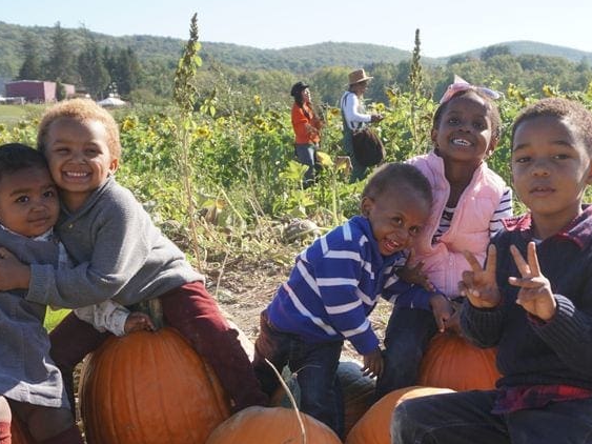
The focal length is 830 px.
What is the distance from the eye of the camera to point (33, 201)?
3.11m

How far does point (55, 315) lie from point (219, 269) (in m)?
2.95

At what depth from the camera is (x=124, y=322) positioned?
3.28m

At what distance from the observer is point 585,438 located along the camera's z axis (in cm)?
227

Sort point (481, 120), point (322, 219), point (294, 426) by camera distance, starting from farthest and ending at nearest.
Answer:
point (322, 219) > point (481, 120) > point (294, 426)

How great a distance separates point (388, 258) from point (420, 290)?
0.25m

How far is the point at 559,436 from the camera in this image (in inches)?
88.6

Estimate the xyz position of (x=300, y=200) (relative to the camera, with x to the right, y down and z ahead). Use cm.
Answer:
(5, -22, 843)

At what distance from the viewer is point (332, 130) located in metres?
13.0

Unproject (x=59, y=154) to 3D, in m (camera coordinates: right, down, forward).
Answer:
(-0.87, -0.25, 3.16)

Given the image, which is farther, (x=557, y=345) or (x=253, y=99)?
(x=253, y=99)

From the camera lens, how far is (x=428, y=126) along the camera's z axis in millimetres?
8855

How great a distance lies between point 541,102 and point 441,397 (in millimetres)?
966

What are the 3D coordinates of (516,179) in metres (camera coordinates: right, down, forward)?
(0.68, -0.13, 2.50)

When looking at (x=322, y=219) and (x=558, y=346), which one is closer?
(x=558, y=346)

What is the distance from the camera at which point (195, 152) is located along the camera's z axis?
35.7 feet

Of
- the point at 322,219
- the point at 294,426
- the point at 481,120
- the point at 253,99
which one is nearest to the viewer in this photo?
the point at 294,426

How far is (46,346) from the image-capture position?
3.07 metres

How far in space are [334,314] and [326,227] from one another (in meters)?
3.82

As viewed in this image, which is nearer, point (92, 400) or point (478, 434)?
point (478, 434)

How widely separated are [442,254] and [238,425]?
133 centimetres

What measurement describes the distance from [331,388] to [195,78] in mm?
2663

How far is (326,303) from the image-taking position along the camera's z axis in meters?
3.41
